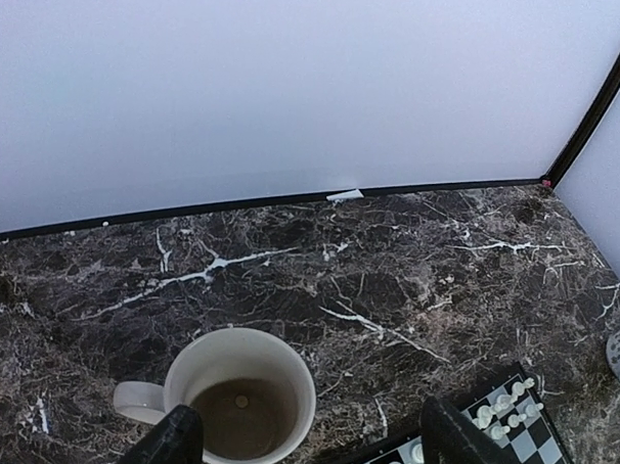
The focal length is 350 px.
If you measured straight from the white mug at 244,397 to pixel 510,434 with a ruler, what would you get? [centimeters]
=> 29.5 cm
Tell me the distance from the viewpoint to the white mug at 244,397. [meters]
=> 0.302 m
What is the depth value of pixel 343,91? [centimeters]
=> 42.3 cm
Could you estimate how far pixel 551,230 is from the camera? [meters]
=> 0.587 m
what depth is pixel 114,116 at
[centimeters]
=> 34.6 cm
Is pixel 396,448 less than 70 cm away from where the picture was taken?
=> yes
